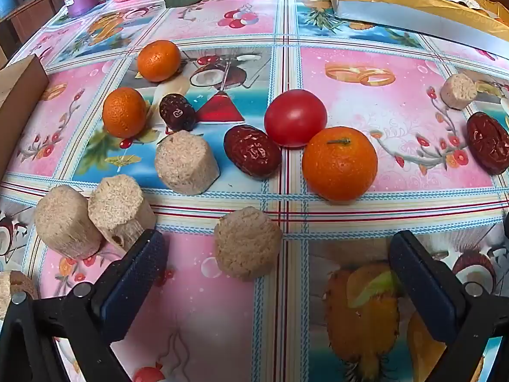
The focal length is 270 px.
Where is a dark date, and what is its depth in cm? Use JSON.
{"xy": [177, 112], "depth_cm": 14.2}
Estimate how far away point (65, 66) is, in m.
0.212
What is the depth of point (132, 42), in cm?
22.2
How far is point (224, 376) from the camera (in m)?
0.077
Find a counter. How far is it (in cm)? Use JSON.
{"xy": [366, 105], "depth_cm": 16.4}
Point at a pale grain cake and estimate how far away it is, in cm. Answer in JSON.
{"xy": [248, 243], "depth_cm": 9.7}
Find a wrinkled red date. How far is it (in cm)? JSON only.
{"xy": [253, 151], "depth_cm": 12.4}
